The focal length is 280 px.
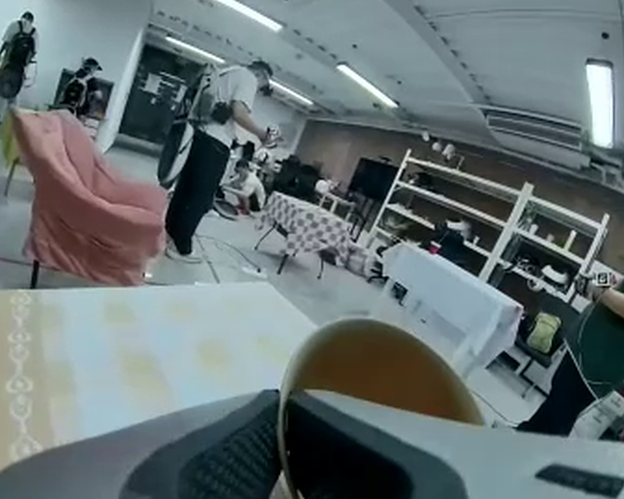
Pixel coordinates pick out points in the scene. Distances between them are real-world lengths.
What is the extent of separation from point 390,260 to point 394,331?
1960mm

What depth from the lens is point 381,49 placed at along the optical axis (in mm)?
3247

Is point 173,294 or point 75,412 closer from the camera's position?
point 75,412

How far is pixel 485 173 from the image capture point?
3905 millimetres

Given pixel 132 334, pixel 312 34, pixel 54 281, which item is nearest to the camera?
pixel 132 334

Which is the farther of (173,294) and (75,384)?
(173,294)

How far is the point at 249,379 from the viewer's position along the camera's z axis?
0.24 meters

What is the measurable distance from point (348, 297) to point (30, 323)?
2810 mm

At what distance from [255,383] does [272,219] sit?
262.1 centimetres

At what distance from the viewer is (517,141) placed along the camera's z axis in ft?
10.95

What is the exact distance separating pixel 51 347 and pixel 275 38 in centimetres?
511.0

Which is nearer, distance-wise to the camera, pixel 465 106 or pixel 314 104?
pixel 465 106

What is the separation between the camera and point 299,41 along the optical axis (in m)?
3.67

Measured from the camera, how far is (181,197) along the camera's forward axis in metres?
1.91

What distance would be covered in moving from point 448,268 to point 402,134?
12.953 ft

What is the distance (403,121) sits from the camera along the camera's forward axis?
4.99 metres

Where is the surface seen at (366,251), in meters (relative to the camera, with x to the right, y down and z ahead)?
(0.764, 0.025, 3.904)

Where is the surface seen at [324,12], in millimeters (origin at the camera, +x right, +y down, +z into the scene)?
(219, -2867, 2822)

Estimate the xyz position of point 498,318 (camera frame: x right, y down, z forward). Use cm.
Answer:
(105.0, 37.6, 142.7)

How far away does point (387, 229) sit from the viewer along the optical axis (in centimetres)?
469.9

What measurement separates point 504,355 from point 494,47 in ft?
10.98

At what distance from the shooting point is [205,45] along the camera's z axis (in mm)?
4418

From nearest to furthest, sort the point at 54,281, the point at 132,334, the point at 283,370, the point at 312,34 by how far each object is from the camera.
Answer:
1. the point at 132,334
2. the point at 283,370
3. the point at 54,281
4. the point at 312,34
